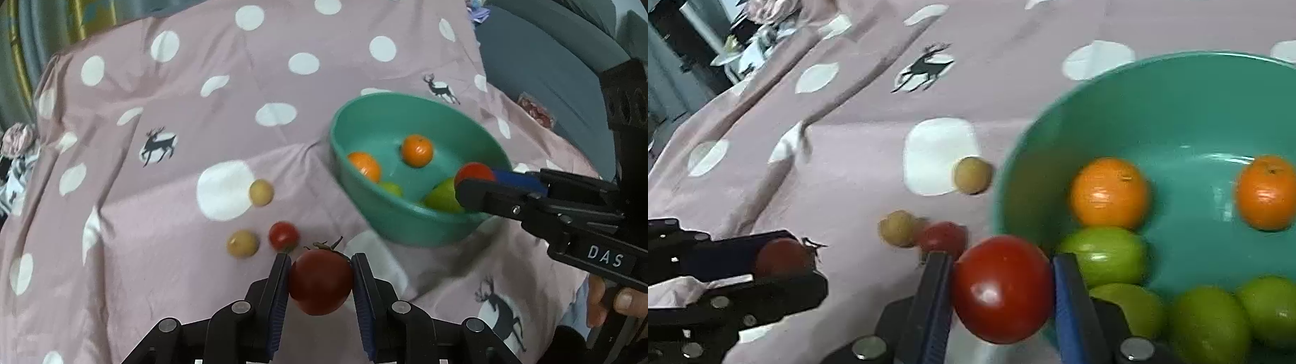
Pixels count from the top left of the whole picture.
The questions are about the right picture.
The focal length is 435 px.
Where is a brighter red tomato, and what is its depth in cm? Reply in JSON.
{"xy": [1002, 290], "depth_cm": 10.4}
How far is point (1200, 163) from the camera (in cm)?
26.6
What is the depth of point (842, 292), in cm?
27.9
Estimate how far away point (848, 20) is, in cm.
68.2
